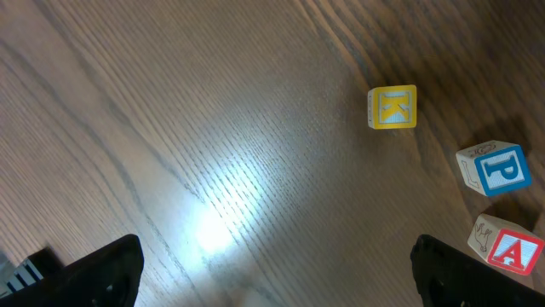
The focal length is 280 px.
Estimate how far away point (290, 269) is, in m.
0.27
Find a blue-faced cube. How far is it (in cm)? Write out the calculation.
Position in the image: (492, 165)
Opposite edges: (485, 142), (502, 193)
Size in the image = √((502 - 485)² + (193 - 142)²) = 54 px
Actual size ≈ 3.9 cm
Depth = focal length × actual size / size in the image = 280 × 3.9 / 54 = 20.2 cm
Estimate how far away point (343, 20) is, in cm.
22.4
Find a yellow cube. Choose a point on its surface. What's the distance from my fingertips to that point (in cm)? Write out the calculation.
Where the fingertips would meet: pixel (271, 252), depth ≈ 9.5 cm
Yellow cube: pixel (390, 99), depth ≈ 19.8 cm
Ahead = object depth - fingertip depth = 19.8 - 9.5 = 10.3 cm
Right of the fingertips ≈ 8.4 cm
Down from the fingertips ≈ -7.3 cm
Straight-line distance = √(ahead² + right² + down²) = √(10.3² + 8.4² + (-7.3)²) = 15.2 cm
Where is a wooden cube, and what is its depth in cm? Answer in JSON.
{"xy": [504, 243], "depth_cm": 19.7}
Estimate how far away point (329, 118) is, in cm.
23.8
